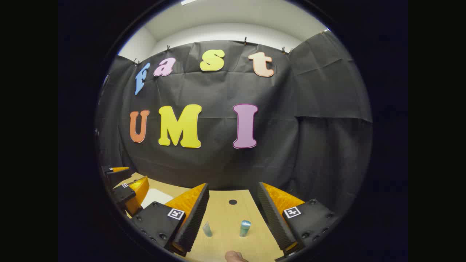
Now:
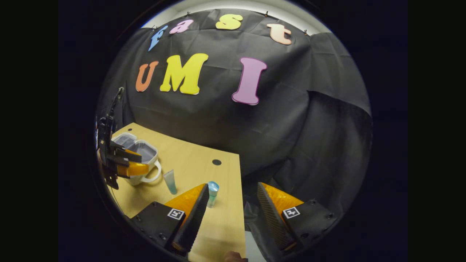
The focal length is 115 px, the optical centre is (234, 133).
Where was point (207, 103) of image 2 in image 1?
[212, 155]
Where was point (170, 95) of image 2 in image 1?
[172, 149]
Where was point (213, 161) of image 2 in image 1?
[229, 202]
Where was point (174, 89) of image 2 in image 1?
[175, 144]
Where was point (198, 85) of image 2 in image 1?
[199, 138]
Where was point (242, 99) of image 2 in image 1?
[242, 145]
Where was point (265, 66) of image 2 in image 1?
[256, 108]
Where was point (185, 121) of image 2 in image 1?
[193, 171]
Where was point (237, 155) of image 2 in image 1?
[247, 190]
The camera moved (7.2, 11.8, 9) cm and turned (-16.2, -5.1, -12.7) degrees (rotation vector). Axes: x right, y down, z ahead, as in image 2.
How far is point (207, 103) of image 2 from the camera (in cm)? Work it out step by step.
Match in image 1: (212, 155)
Lens distortion: too large to triangulate
Depth ≈ 65.9 cm
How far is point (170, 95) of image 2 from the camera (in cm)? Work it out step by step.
Match in image 1: (172, 149)
Lens distortion: too large to triangulate
Depth ≈ 66.2 cm
